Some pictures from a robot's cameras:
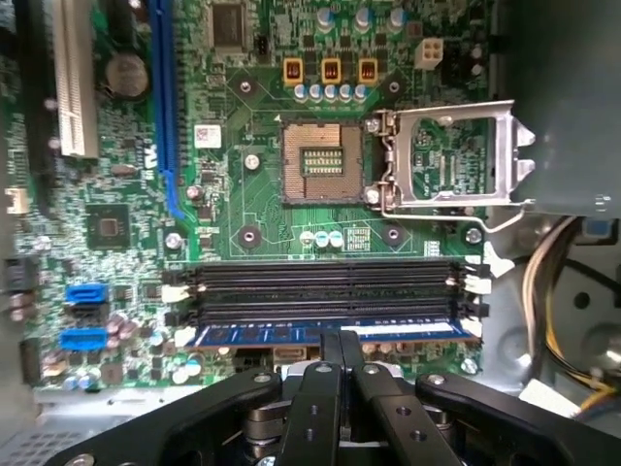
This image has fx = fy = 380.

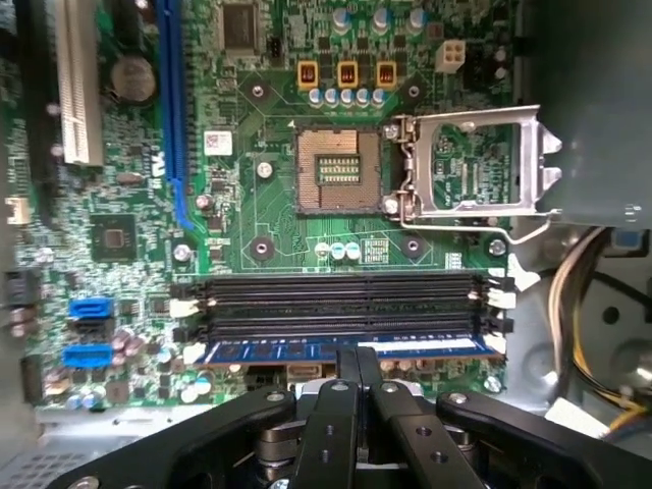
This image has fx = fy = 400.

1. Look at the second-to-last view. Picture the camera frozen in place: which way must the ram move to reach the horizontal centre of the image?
left
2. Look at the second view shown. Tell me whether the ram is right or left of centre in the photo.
right
